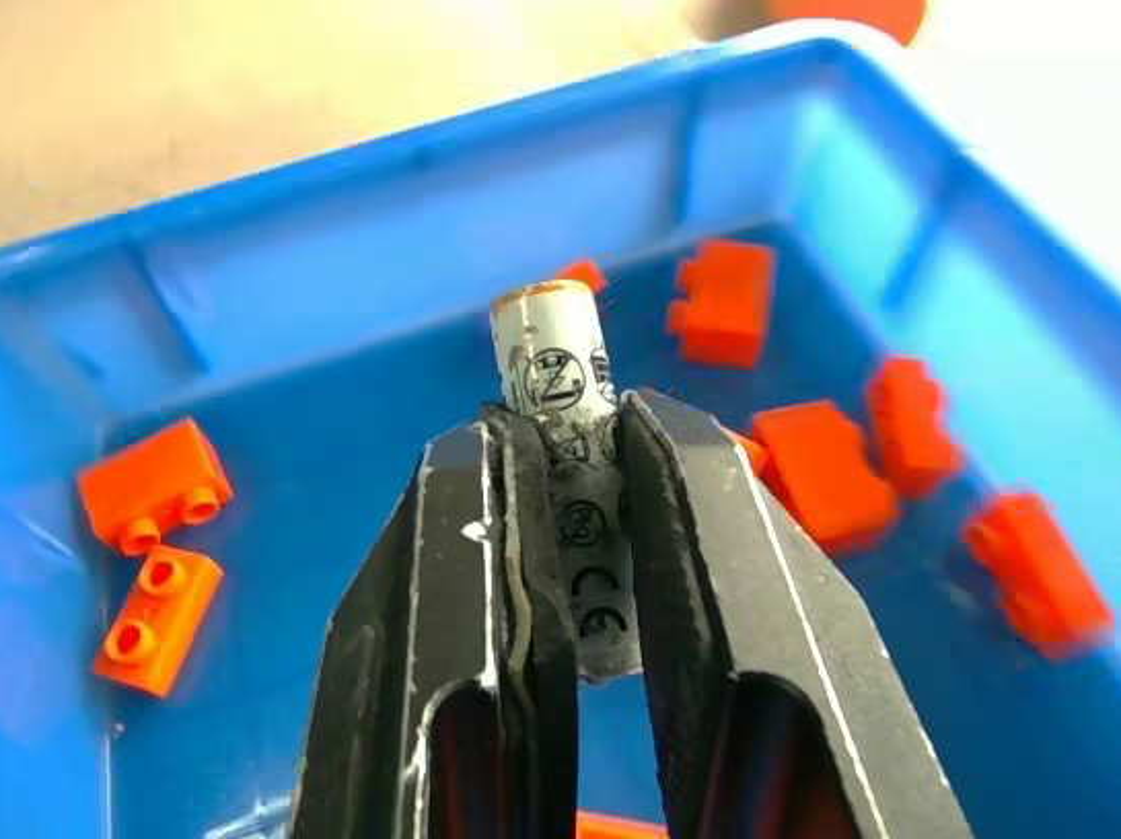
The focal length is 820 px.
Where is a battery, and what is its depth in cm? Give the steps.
Position in the image: (564, 420)
Edge pixels: (535, 286), (619, 674)
Span in pixels = sqrt((619 - 535)^2 + (674 - 286)^2) = 397 px
True span ≈ 4.8 cm
Distance from the camera = focal length * true span / span in pixels = 820 * 4.8 / 397 = 9.9 cm
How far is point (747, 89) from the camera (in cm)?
20.3
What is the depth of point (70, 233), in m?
0.19
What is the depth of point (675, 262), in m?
0.23
